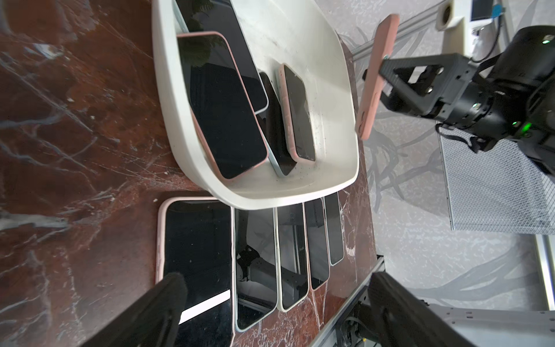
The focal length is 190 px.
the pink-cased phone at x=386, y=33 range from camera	0.240 metres
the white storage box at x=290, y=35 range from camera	0.353 metres
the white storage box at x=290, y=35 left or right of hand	right
